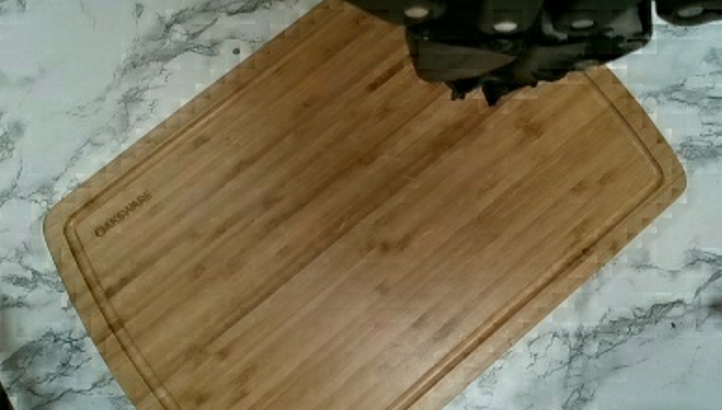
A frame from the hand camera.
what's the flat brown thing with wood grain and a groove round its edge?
It's a wooden cutting board, probably bamboo.
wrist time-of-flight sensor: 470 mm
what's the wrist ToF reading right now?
The wrist time-of-flight sensor reads 470 mm.
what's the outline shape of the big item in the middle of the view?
It's roughly a rectangle with rounded corners and slightly curved short ends.
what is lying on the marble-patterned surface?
a cutting board
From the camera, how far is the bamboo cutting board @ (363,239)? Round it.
Around 42 cm.
